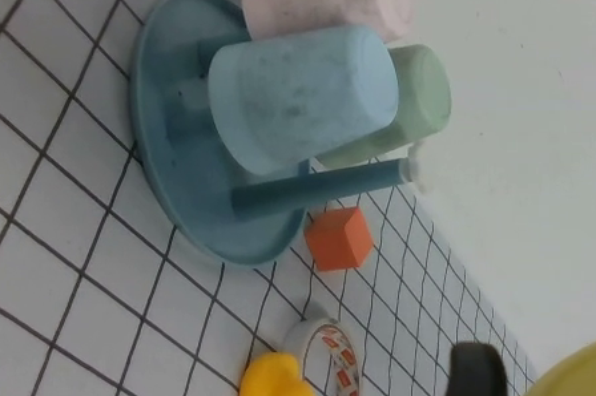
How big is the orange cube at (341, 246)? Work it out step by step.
Physical size ≈ 4.6 cm
Edge pixels: (328, 210), (349, 268)
Size in the image = √((349 − 328)² + (268 − 210)²) = 62 px
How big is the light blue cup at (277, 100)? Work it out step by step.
Physical size ≈ 9.6 cm
Edge pixels: (215, 121), (391, 62)
Size in the image = √((391 − 215)² + (121 − 62)²) = 186 px
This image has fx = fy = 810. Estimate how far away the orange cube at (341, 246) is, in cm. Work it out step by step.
Distance = focal length × physical size / size in the image = 810 × 4.6 / 62 = 60.1 cm
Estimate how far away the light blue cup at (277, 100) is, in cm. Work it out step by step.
Distance = focal length × physical size / size in the image = 810 × 9.6 / 186 = 41.8 cm
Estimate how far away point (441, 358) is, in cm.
76.1
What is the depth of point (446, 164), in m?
0.753
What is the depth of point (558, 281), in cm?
86.1
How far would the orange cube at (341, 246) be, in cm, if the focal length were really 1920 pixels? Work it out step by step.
Distance = focal length × physical size / size in the image = 1920 × 4.6 / 62 = 142.5 cm
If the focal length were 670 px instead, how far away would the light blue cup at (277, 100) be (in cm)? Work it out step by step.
Distance = focal length × physical size / size in the image = 670 × 9.6 / 186 = 34.6 cm
